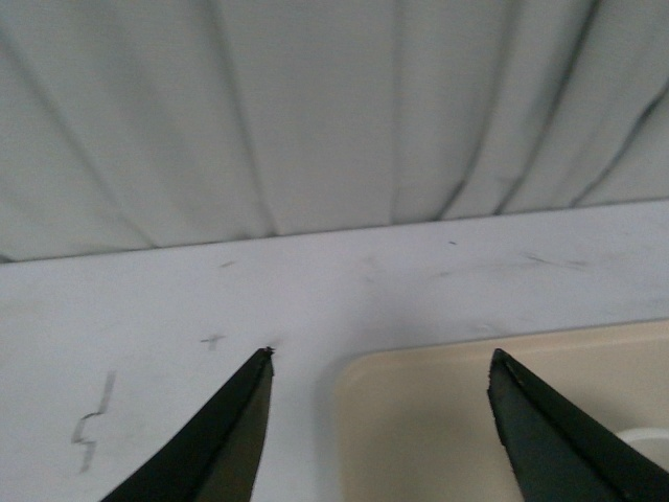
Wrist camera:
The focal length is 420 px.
Determine the additional camera distance of the spot at 436,350 over the spot at 549,445. [inches]
9.6 in

Determine the additional camera distance of the spot at 267,219 over the spot at 177,443. [inches]
12.4 in

From where this photo was taken, how far away is the spot at 390,97 (inches)?
11.3 in

